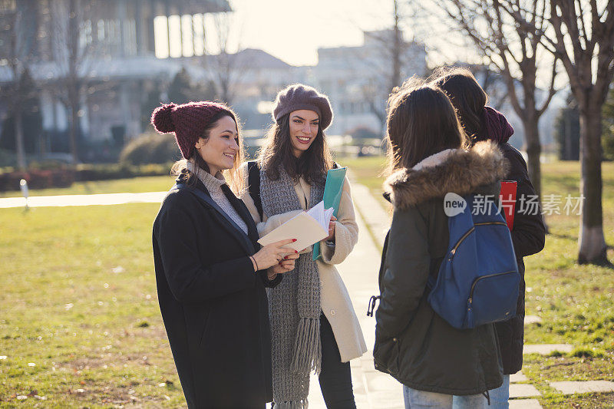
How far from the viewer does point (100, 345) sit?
6.13 m

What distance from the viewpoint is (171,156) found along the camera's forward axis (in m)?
34.1

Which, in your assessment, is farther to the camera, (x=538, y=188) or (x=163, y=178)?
(x=163, y=178)

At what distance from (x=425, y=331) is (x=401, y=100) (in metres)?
0.91

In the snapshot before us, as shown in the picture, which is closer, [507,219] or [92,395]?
[507,219]

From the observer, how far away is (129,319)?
23.4 feet

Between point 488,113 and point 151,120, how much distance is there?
5.23ft

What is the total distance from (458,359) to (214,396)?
1.02 metres

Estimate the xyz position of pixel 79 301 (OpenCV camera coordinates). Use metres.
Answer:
(-2.83, 1.21, 7.98)

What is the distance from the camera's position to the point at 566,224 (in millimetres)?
13336

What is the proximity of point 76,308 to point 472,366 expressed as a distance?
622cm

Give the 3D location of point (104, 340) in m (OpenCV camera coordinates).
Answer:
(-1.99, 1.33, 6.32)

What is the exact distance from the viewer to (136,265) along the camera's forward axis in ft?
34.1

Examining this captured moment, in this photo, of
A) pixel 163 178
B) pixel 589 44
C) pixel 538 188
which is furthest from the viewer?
pixel 163 178

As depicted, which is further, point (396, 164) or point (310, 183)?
point (310, 183)

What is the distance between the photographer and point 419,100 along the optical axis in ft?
8.17

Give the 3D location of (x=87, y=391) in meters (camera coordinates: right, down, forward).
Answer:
(-1.67, 1.43, 4.90)

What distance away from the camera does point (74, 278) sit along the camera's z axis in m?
9.48

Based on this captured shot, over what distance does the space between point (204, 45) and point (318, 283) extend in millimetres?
30257

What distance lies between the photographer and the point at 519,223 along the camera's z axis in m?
2.94

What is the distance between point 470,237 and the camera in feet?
7.75

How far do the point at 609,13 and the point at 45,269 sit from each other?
8787mm

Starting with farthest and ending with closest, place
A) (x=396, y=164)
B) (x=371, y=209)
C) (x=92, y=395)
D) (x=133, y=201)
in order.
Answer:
1. (x=133, y=201)
2. (x=371, y=209)
3. (x=92, y=395)
4. (x=396, y=164)
